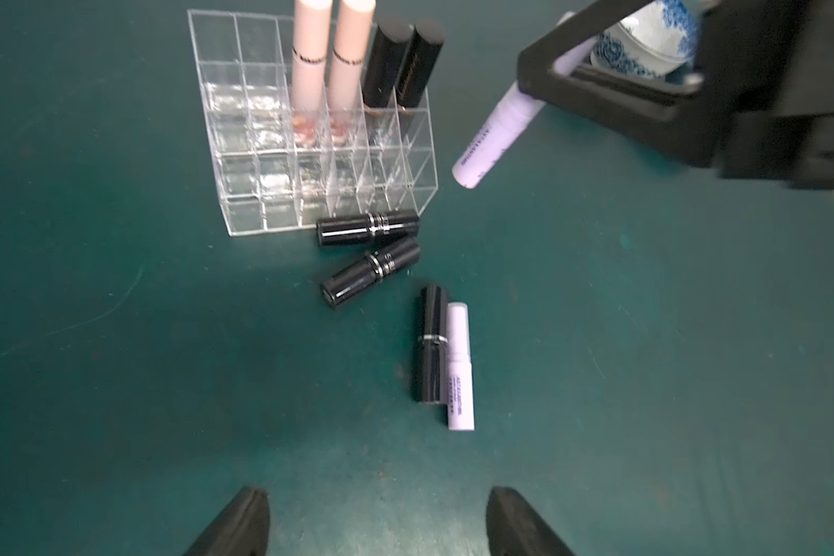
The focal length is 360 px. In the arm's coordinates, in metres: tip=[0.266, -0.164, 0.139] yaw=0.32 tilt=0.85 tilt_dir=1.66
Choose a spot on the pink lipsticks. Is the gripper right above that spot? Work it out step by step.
Pink lipsticks: pixel (309, 55)
Spot straight below the gripper: (326, 474)
Error right in the picture: about -0.028 m
Error up in the picture: about 0.208 m
Picture right, in the arm's axes = (cos(yaw), sin(yaw)) = (cos(0.32), sin(0.32)) = (0.949, 0.315)
Picture up, in the arm's axes = (-sin(yaw), cos(yaw)) = (-0.315, 0.949)
Move = error right * picture right + error up * picture up = -0.028 * (0.949, 0.315) + 0.208 * (-0.315, 0.949) = (-0.092, 0.189) m
Target = tip + move = (0.266, -0.164) + (-0.092, 0.189) = (0.174, 0.025) m
Distance to move = sqrt((-0.092)^2 + 0.189^2) = 0.210 m
Lined up (within 0.02 m)? 0.210 >= 0.02, so no
